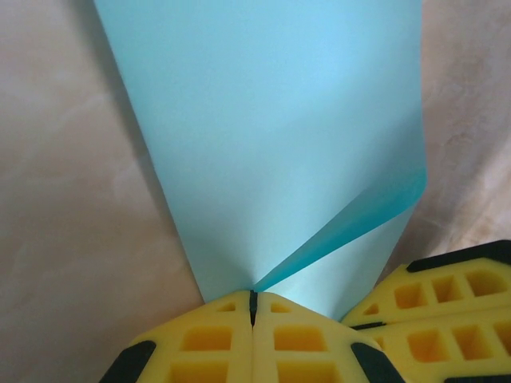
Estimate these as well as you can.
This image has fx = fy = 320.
Q1. Give the sideways, vertical and forward/back distances from the fingertips to the paper at (277,107). (Unit: centimetres) Reply in plain English.
A1. In the end effector's own frame, reaching the paper at (277,107) takes a move of 0.6 centimeters to the right, 5.7 centimeters up and 1.1 centimeters forward.

